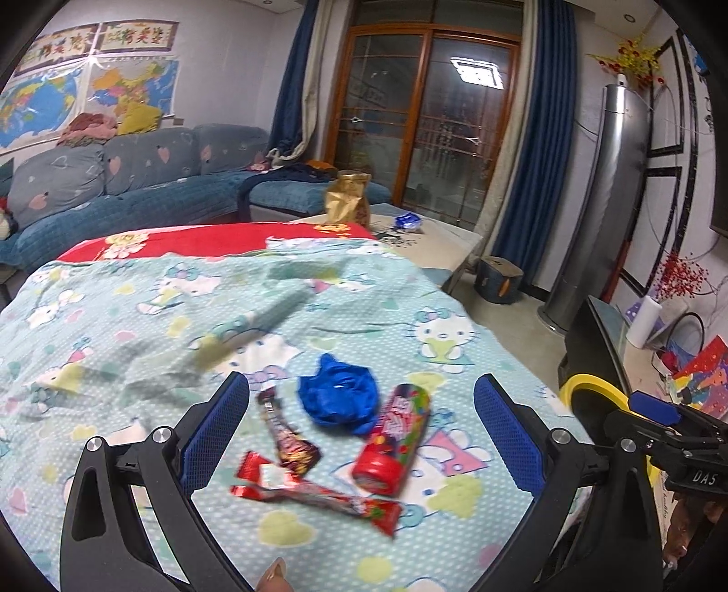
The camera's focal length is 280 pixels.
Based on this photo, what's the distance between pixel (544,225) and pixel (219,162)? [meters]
Somewhere around 2.892 meters.

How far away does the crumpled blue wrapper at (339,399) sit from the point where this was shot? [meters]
Roughly 0.202 meters.

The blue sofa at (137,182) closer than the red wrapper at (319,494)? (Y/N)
N

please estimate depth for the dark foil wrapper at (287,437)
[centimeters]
It's 17.9 centimeters away.

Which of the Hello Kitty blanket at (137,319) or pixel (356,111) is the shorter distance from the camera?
Closer: the Hello Kitty blanket at (137,319)

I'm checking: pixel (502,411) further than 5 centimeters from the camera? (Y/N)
Y

